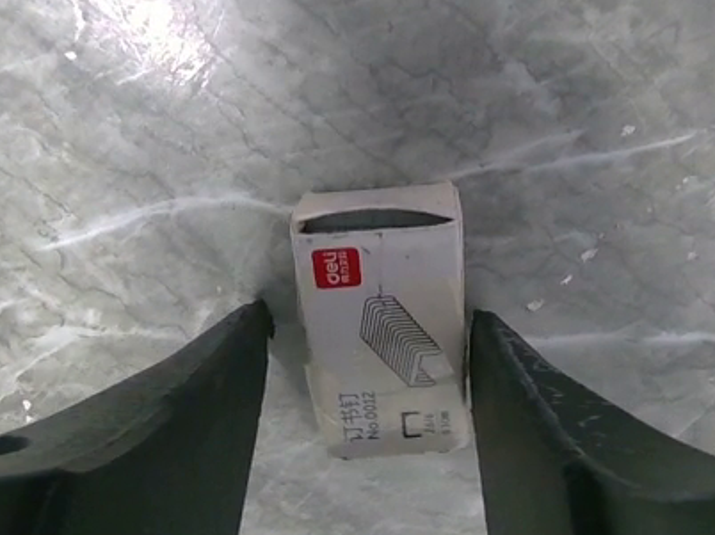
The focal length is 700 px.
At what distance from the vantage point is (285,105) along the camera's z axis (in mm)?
130

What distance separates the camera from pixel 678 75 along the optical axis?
0.124 metres

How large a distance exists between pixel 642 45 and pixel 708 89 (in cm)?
1.6

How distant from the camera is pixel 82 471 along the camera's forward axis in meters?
0.065

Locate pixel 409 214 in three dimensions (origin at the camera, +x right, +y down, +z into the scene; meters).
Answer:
(0.010, -0.010, 0.129)

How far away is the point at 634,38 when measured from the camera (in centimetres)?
12.1

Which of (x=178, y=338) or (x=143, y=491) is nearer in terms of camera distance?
(x=143, y=491)

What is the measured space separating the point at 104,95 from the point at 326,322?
0.060 m

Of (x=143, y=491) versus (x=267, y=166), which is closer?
(x=143, y=491)

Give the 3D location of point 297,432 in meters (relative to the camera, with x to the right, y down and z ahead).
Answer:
(-0.014, 0.040, 0.171)

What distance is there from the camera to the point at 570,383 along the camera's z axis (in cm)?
9.9

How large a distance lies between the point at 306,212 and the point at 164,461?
2.34 inches

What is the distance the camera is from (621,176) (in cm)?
13.5

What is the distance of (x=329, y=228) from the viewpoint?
13.1 cm

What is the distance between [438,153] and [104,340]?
3.37 inches

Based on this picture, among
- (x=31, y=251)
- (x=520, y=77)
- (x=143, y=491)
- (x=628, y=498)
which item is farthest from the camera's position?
(x=31, y=251)

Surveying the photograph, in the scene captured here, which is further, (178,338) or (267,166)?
(178,338)

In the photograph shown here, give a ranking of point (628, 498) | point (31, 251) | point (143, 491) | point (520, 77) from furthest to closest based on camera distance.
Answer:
point (31, 251)
point (520, 77)
point (143, 491)
point (628, 498)

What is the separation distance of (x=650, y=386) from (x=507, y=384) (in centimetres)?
7.6

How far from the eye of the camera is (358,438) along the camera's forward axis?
151 millimetres

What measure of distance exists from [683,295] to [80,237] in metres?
0.129

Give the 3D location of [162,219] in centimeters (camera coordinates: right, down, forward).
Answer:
(-3.9, -1.0, 14.3)

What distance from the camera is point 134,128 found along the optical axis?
0.438ft
